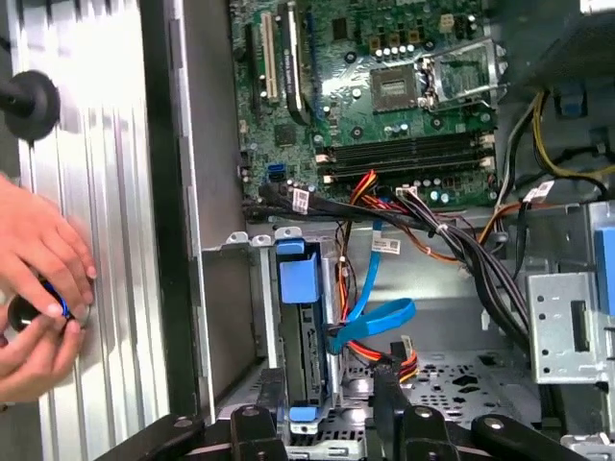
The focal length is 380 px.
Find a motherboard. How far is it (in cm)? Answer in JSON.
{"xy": [356, 86], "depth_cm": 37.0}
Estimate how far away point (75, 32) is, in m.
0.45
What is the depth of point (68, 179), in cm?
45.1
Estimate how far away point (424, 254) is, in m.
0.38
